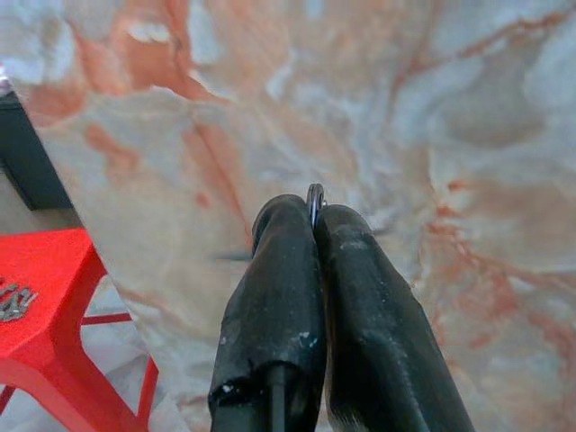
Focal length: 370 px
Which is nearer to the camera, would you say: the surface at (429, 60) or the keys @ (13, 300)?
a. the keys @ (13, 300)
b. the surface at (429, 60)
b
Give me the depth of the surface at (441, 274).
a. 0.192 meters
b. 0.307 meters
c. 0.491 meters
b
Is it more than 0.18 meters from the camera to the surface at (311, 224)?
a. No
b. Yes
a
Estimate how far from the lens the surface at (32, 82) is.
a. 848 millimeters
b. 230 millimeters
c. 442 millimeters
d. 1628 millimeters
b
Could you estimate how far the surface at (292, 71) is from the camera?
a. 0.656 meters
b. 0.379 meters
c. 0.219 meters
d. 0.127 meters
c
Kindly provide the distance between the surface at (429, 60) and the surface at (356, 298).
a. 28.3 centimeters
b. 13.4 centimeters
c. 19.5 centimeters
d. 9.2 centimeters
c
